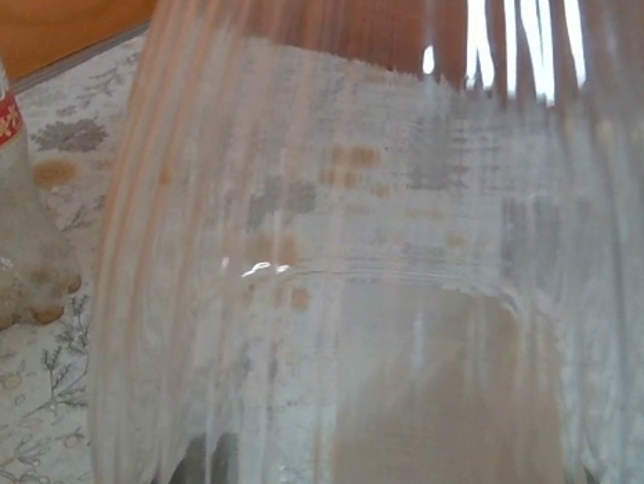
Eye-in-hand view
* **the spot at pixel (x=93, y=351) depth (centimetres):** 31.3
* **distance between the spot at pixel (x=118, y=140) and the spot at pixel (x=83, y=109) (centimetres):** 7.2
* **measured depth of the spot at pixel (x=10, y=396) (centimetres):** 29.3
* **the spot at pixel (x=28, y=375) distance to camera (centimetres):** 30.3
